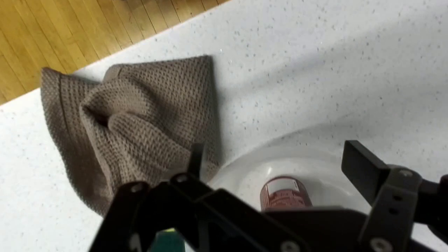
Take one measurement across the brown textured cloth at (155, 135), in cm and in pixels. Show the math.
Actual size ≈ 16.9 cm
Edges: (55, 143), (215, 131)
Apparent size = √((215 − 55)² + (143 − 131)²) = 160 px
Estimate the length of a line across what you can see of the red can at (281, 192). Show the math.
Actual size ≈ 5.4 cm
Edges: (260, 195), (306, 190)
Apparent size = √((306 − 260)² + (195 − 190)²) = 46 px
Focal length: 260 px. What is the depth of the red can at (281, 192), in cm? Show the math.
Distance from the camera = focal length × actual size / apparent size = 260 × 5.4 / 46 = 30.5 cm
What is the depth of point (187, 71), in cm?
25.7
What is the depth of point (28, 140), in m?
0.311
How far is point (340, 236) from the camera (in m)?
0.083
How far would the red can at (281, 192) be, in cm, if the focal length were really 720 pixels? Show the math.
Distance from the camera = focal length × actual size / apparent size = 720 × 5.4 / 46 = 84.5 cm
